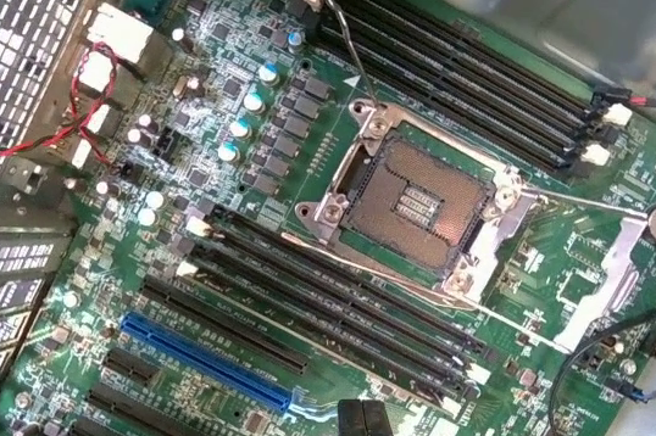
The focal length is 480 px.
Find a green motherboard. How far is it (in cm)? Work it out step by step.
Position in the image: (329, 334)
Opposite edges: (73, 208), (613, 417)
Size in the image = √((613 − 73)² + (417 − 208)²) = 579 px
Actual size ≈ 29.0 cm
Depth = focal length × actual size ÷ size in the image = 480 × 29.0 ÷ 579 = 24.0 cm
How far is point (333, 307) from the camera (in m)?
0.24
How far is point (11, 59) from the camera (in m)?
0.17
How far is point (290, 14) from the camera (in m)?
0.22
